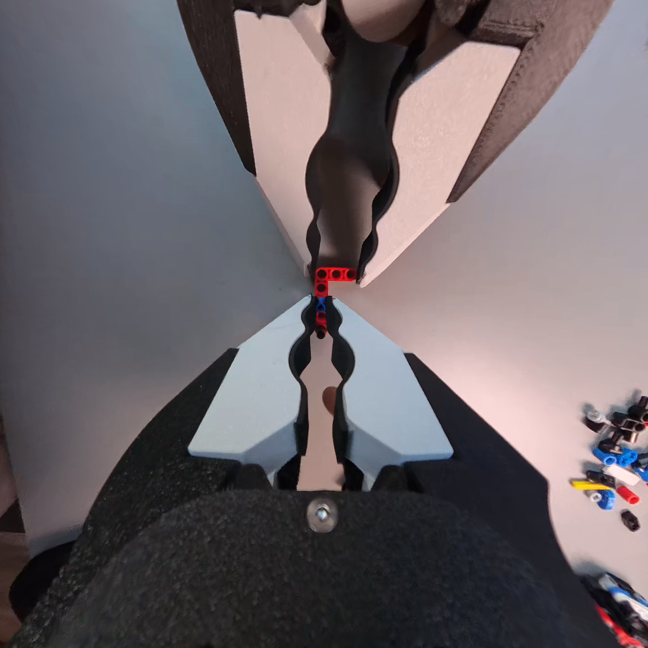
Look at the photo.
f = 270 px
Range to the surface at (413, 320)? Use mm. That's 163 millimetres.
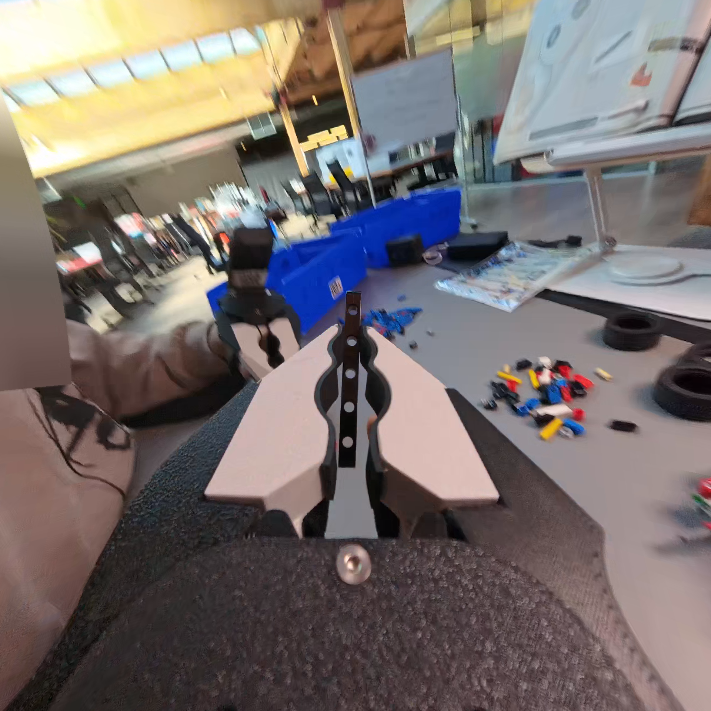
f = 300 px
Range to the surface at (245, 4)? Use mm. That's 3723 millimetres.
